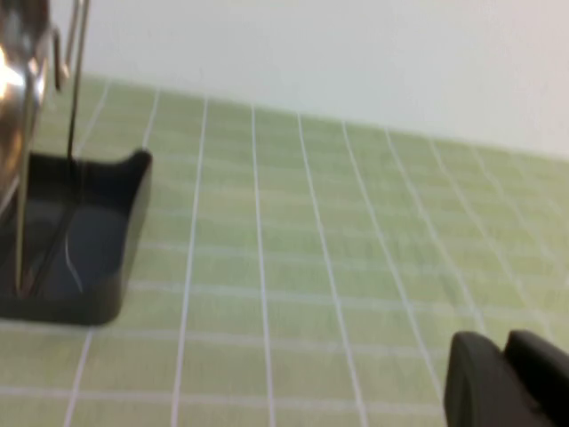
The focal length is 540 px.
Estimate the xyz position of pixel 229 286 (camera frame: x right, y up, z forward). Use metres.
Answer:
(-0.037, -0.043, 0.371)

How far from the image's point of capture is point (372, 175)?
0.543 m

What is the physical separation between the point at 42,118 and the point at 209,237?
206 mm

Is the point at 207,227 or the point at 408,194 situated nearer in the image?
the point at 207,227

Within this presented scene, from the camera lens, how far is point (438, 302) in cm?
40.8

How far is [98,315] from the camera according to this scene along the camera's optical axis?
315 mm

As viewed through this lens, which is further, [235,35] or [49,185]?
[235,35]

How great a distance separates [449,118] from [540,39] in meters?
0.122

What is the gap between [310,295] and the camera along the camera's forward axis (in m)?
0.382

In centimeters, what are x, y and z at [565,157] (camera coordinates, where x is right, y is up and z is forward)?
(35.3, 8.5, 68.0)

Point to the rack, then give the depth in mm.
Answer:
(81, 231), 383 mm

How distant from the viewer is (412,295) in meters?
0.407

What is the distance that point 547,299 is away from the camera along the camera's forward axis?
440 mm

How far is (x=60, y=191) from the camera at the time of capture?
40.7 centimetres

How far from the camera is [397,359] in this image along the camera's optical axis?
35.2 centimetres

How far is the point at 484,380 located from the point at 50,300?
26.4 cm

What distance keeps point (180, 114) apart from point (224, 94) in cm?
7.0
